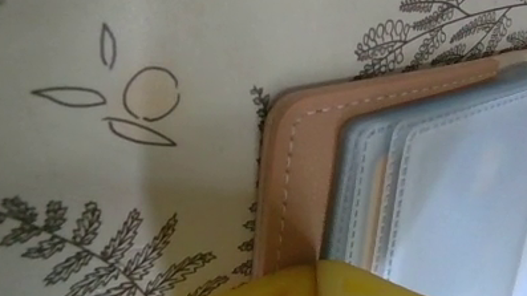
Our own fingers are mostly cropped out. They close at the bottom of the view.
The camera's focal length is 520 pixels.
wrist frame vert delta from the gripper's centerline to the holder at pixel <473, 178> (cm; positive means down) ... -1.1
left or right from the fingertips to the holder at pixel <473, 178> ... right
